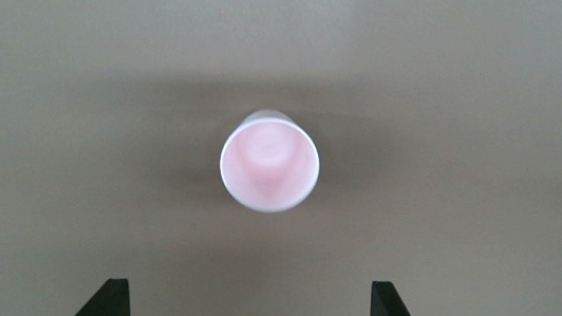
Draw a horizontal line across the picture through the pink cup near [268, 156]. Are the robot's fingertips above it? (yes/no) No.
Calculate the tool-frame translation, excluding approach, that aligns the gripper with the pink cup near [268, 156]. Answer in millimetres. Right: 1 mm / up: 21 mm.
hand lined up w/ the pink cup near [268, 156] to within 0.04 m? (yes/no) yes
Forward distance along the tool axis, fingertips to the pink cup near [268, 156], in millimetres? Approximately 234 mm.
